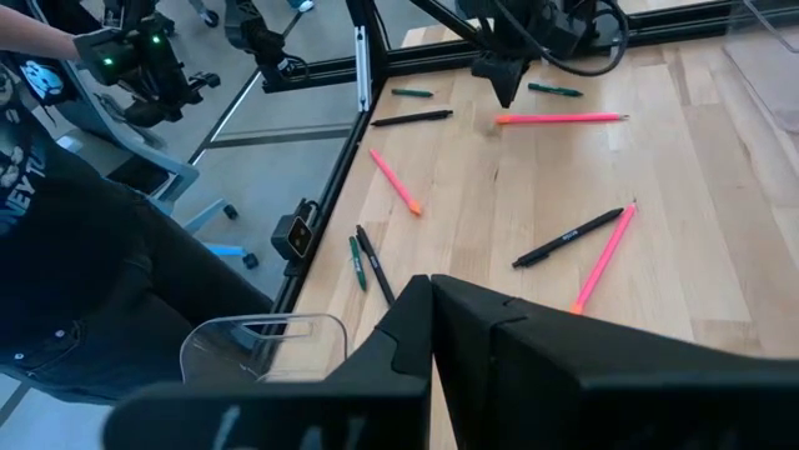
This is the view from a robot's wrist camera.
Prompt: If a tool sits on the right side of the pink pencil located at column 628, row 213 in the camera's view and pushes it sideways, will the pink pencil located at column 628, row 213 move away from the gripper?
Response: no

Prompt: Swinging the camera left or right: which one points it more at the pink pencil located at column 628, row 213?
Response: right

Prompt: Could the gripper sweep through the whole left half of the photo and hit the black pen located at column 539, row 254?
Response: no

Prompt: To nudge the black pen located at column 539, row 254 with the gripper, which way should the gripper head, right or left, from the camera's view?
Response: right

